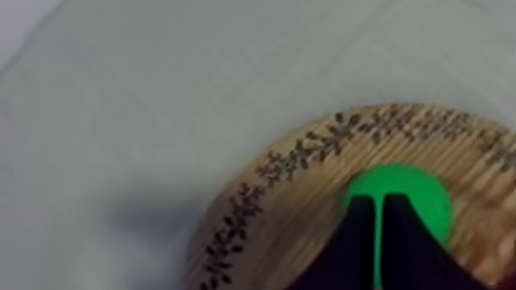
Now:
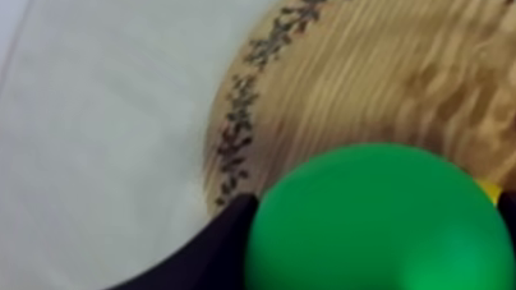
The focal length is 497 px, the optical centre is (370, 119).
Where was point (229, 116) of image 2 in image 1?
[226, 220]
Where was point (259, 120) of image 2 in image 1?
[255, 233]
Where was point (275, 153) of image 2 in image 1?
[264, 268]
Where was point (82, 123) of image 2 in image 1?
[70, 171]
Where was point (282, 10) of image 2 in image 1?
[308, 134]
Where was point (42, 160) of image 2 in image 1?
[16, 191]
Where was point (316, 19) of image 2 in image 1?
[337, 153]
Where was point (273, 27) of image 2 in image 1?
[295, 147]
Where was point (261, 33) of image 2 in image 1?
[281, 149]
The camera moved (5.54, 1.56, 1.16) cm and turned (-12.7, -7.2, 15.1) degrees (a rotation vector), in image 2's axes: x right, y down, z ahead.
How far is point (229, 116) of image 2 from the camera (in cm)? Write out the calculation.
Same point in image 1: (226, 220)
Lens distortion: too large to triangulate
Depth by eye ≈ 34.2 cm
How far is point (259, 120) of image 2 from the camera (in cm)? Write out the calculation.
Same point in image 1: (255, 233)
Lens distortion: small
Corrected for the turn = (255, 233) rotated by (12.7, 7.2, -15.1) degrees = (339, 138)
Parallax in x = 339 - 259 = 80 px
Pixels from centre = 339 - 370 = -31 px
Depth = (focal length × move right - pixels from centre × move ahead) / parallax = (497 × 5.54 - (-31) × 1.16) / 80 = (2753.38 - (-35.96)) / 80 = 2789.34 / 80 = 34.9 cm
